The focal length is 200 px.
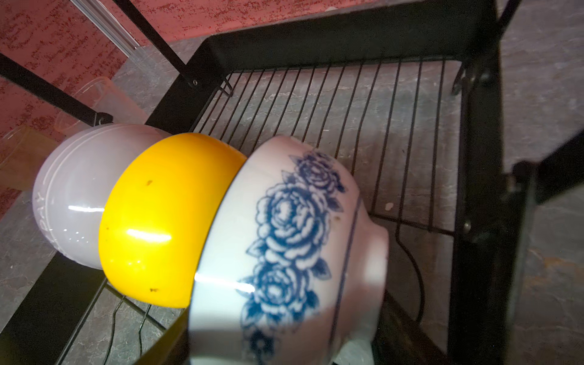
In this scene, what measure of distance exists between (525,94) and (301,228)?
232 millimetres

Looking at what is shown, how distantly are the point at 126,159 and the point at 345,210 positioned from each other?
0.473ft

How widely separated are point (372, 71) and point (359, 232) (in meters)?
0.202

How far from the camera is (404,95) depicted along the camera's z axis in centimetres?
20.0

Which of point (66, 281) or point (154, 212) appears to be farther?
point (66, 281)

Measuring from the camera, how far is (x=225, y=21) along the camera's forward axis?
0.431 meters

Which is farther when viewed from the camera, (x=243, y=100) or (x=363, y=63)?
(x=243, y=100)

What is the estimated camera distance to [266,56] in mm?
246

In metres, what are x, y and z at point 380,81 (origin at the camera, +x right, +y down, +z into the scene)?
(0.096, -0.094, 0.214)

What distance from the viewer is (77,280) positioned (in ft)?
0.605

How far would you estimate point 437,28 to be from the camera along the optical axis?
166 mm

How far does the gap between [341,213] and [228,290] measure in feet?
0.143

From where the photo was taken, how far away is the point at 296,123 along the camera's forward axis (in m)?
0.229

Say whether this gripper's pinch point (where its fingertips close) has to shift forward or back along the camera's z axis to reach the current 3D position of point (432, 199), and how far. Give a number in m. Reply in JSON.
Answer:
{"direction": "forward", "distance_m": 0.060}

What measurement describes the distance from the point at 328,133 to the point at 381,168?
0.207 ft

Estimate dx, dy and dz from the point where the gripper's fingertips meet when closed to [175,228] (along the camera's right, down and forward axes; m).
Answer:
(-0.053, -0.027, 0.005)

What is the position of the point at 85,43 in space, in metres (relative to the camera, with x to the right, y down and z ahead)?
(-0.503, -0.310, 0.506)

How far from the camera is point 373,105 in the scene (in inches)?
8.16

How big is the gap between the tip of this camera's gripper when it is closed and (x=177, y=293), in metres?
0.059

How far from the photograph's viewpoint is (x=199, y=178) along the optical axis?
10.9 centimetres

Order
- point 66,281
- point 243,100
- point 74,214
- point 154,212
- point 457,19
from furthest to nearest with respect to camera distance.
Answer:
1. point 243,100
2. point 66,281
3. point 457,19
4. point 74,214
5. point 154,212

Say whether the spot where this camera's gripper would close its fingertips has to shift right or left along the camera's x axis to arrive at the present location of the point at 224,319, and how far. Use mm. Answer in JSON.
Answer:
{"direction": "left", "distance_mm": 18}

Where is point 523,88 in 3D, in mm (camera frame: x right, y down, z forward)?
(197, -70, 172)

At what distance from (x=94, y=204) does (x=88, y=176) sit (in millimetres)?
17

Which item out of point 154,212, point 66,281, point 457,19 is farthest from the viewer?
point 66,281

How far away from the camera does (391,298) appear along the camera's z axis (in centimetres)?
7.3
